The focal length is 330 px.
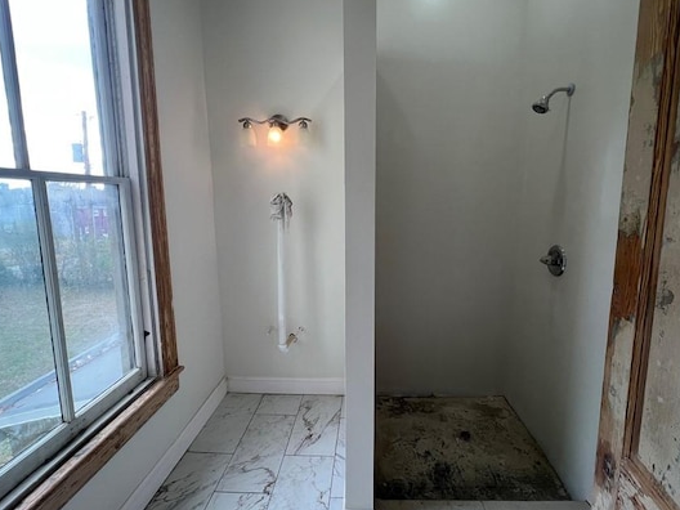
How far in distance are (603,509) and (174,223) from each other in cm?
202

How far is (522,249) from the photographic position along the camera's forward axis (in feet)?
6.36

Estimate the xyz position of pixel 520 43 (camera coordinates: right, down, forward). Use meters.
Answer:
(1.09, -1.28, 1.84)

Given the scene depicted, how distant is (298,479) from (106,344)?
108 centimetres

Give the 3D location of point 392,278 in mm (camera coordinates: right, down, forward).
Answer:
(359, 154, 2167)

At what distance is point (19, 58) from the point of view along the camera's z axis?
1.07 m

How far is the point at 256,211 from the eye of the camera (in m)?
2.18

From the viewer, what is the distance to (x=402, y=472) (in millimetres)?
1648

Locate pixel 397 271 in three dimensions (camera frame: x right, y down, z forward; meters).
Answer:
(0.39, 0.10, 2.15)

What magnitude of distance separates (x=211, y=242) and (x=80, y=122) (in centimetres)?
98

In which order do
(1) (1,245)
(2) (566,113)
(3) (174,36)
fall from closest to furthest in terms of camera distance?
1. (1) (1,245)
2. (2) (566,113)
3. (3) (174,36)

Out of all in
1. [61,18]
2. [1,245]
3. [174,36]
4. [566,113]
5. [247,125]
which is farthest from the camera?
[247,125]

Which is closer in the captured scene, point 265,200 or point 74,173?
point 74,173

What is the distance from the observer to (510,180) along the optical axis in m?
1.96

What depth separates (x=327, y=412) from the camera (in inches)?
84.6

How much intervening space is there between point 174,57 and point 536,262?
2262 millimetres

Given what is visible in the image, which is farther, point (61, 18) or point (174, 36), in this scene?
point (174, 36)

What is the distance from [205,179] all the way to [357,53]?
4.54 feet

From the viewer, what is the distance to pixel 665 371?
0.67 meters

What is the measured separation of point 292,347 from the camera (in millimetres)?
2322

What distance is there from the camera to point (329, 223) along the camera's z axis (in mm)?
2136

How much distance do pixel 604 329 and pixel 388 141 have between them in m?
1.47

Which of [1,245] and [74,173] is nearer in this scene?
[1,245]
